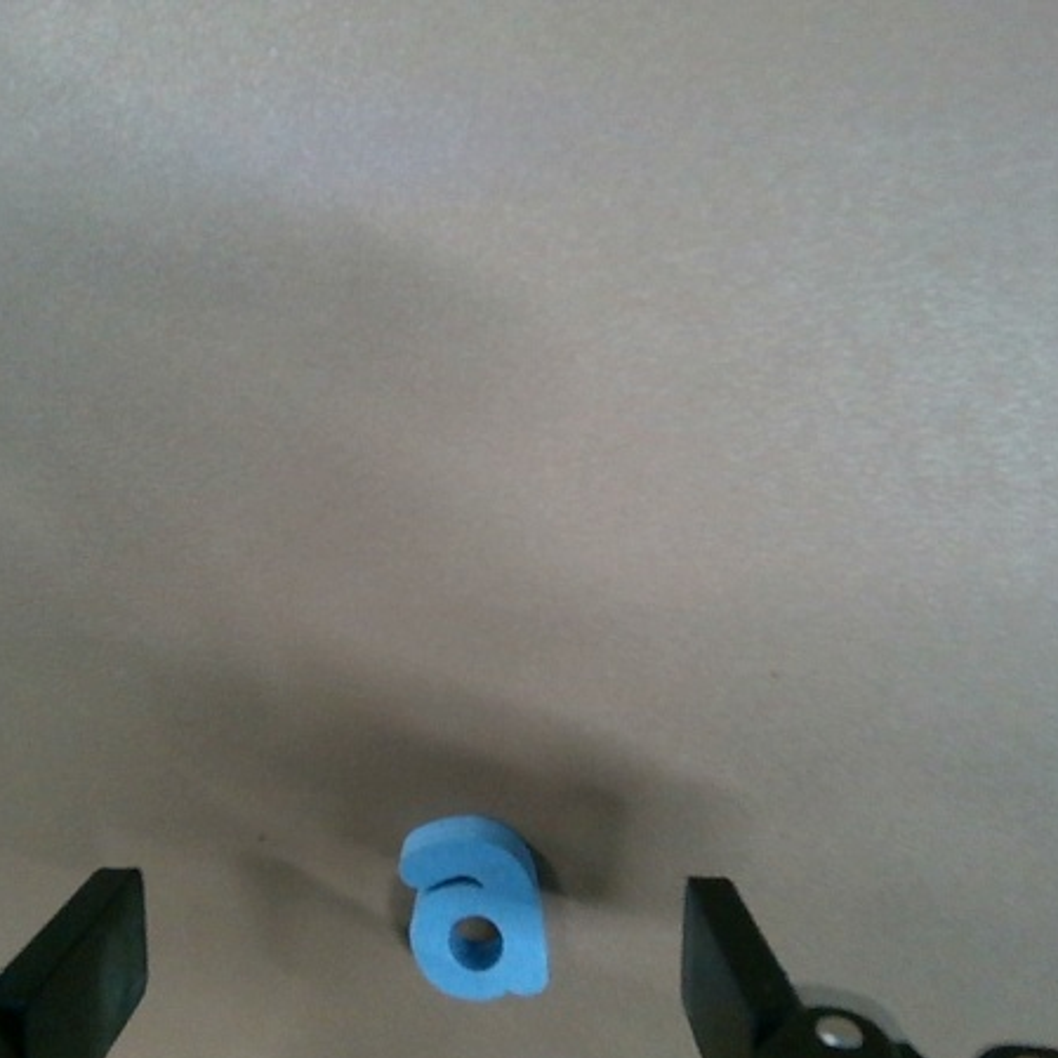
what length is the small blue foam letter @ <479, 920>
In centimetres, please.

3.3 centimetres

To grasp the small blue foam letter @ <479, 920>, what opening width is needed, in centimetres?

2.2 centimetres

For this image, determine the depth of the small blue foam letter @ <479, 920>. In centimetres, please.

16.6 centimetres

